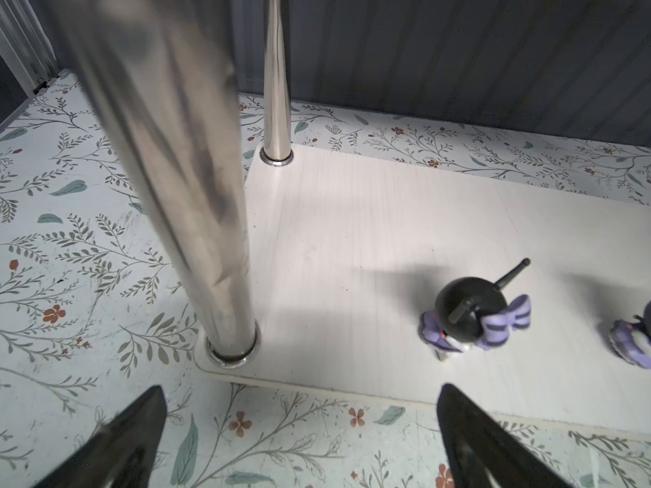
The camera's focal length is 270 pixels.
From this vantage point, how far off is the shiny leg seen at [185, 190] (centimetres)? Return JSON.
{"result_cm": 5.5}
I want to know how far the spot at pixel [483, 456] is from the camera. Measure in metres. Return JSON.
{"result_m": 0.075}
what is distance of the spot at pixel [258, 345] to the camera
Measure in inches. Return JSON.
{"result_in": 6.1}
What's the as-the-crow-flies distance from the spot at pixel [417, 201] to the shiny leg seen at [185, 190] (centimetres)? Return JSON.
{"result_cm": 22.3}
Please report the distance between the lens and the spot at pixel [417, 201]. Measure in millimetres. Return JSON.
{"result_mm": 248}
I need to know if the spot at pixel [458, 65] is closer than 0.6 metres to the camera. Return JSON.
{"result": true}
